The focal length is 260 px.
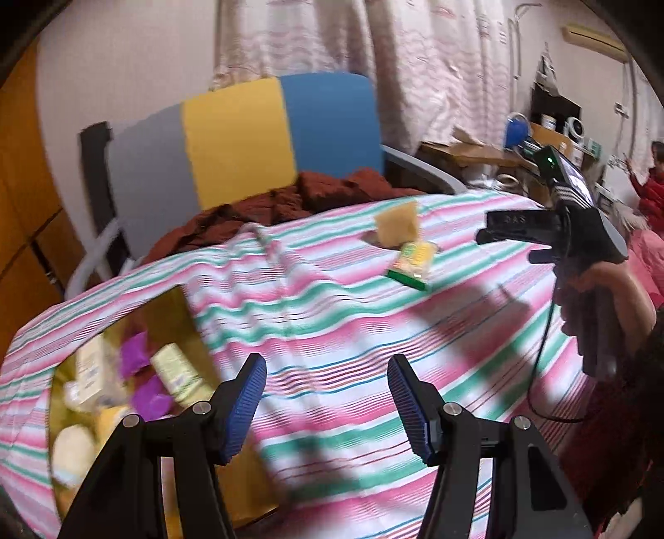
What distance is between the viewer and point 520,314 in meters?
0.28

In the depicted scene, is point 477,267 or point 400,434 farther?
point 477,267

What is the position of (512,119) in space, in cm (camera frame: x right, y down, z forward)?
(133.4, -121.8, 115.0)

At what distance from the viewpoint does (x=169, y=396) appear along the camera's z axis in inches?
7.87

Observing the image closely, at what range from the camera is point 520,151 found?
115.3 cm

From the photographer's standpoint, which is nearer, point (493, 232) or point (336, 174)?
point (493, 232)

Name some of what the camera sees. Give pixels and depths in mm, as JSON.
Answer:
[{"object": "gold box", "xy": [195, 344], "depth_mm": 279}, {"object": "dark red garment", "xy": [291, 203], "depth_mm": 743}, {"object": "cluttered desk", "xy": [498, 154], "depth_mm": 923}, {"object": "tan block", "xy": [396, 225], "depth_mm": 374}, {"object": "striped tablecloth", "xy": [332, 315], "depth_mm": 290}]

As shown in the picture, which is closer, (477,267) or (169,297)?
(169,297)

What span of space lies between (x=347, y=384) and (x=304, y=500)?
11.8cm

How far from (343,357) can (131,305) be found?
0.36m

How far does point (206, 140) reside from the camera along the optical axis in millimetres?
732

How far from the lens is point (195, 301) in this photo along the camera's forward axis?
0.33 metres

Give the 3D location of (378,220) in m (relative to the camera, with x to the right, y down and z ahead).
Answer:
(0.081, -0.107, 0.383)

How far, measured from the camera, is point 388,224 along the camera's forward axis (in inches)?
14.91

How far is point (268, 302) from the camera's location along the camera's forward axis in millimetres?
321

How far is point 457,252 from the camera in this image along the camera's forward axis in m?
0.38

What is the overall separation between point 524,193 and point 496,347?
1746mm

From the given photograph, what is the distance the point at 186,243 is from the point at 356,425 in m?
0.62
